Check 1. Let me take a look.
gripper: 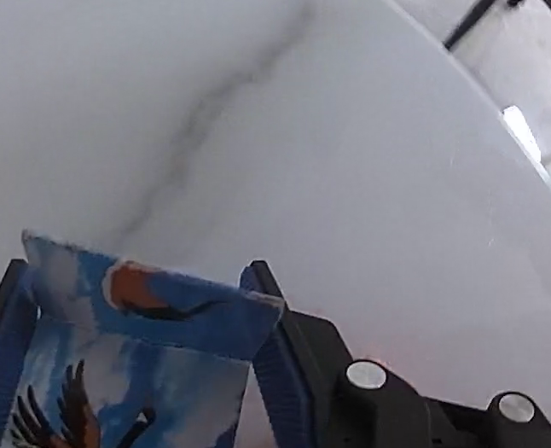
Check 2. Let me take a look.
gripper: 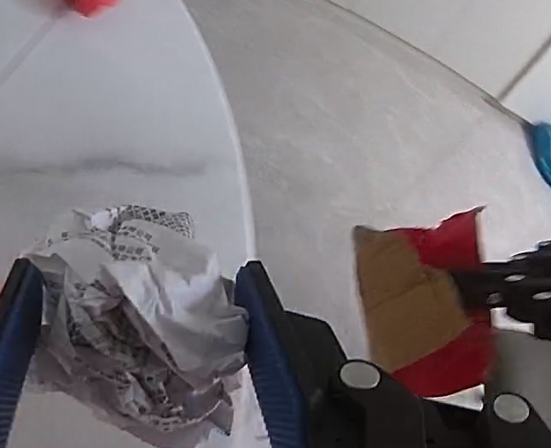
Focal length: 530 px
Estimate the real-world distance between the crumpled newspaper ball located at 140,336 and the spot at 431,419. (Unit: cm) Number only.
6.1
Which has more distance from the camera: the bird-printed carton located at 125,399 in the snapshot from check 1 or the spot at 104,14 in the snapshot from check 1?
spot at 104,14 in the snapshot from check 1
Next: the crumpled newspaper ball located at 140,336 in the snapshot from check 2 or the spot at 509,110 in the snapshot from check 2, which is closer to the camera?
crumpled newspaper ball located at 140,336 in the snapshot from check 2
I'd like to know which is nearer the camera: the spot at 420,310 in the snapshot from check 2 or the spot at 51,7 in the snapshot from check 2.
spot at 420,310 in the snapshot from check 2
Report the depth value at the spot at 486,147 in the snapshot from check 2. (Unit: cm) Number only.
197.5
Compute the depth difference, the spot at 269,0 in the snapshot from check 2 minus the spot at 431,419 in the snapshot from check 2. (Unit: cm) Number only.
173.5
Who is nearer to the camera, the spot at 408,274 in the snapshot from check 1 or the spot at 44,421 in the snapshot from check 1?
spot at 44,421 in the snapshot from check 1
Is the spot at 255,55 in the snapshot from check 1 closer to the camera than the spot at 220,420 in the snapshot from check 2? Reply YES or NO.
NO
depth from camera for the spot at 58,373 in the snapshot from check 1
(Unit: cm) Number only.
10.6
